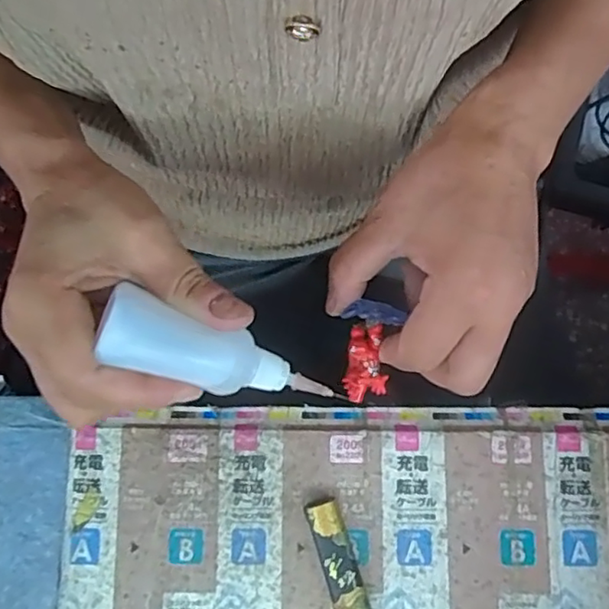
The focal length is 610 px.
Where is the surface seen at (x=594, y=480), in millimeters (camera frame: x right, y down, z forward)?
(171, 104, 358)

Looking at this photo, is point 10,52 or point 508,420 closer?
point 10,52

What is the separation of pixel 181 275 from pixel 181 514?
175 mm

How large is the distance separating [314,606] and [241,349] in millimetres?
186

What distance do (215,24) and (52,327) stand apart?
14.0 centimetres

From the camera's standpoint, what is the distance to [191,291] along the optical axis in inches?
9.68

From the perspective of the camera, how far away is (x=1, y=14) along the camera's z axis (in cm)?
25.7

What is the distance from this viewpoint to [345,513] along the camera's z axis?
0.35 m

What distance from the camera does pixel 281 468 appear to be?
360 mm

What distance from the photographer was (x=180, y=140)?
33.4 centimetres

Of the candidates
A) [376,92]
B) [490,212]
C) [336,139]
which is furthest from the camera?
[336,139]

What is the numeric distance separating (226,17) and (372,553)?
0.957ft

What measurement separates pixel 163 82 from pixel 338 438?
0.715ft

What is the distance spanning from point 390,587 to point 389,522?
36mm

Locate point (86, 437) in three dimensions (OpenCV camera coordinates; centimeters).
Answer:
(-13.0, 7.9, 36.3)

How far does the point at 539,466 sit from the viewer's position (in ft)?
1.18

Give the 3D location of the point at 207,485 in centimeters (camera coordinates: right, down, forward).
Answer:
(-5.7, 10.7, 35.8)

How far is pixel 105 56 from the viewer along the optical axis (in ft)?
0.85

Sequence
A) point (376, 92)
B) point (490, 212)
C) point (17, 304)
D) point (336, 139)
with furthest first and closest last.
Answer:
point (336, 139), point (376, 92), point (490, 212), point (17, 304)

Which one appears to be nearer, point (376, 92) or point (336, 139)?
point (376, 92)

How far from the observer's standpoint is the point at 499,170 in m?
0.27

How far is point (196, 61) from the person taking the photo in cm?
26.8

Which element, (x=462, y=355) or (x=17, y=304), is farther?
(x=462, y=355)
